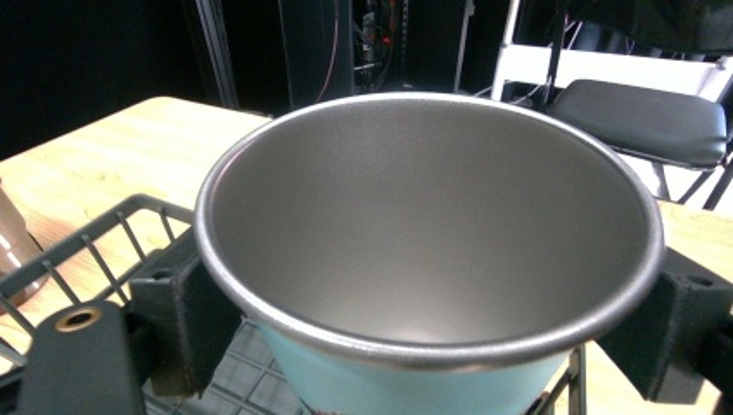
the surface at (x=365, y=54) depth estimate: 1.95 m
the surface at (x=657, y=104) camera distance: 0.97 m
the surface at (x=422, y=82) depth value: 1.94 m
